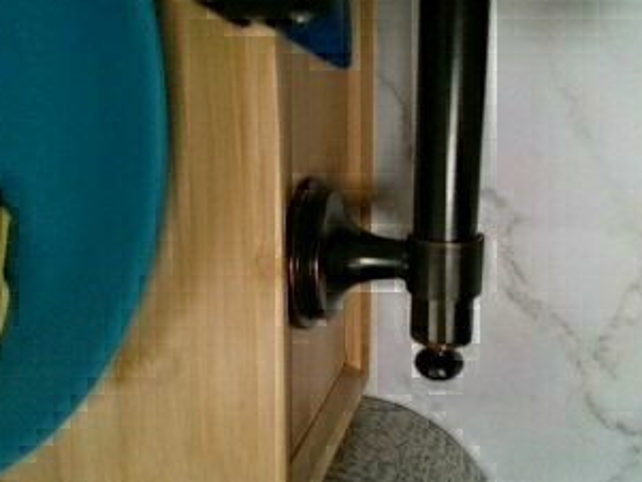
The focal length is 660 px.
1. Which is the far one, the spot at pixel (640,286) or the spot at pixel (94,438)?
the spot at pixel (640,286)
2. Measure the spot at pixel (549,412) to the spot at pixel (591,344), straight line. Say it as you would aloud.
four centimetres
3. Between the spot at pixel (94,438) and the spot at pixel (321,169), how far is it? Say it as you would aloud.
eleven centimetres
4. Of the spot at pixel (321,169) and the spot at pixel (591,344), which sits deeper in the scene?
the spot at pixel (591,344)
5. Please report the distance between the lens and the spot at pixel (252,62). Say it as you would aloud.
seventeen centimetres
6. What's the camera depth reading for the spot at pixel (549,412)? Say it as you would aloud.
thirty centimetres
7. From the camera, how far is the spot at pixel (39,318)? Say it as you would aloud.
nineteen centimetres
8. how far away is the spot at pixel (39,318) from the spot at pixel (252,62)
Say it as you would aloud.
nine centimetres
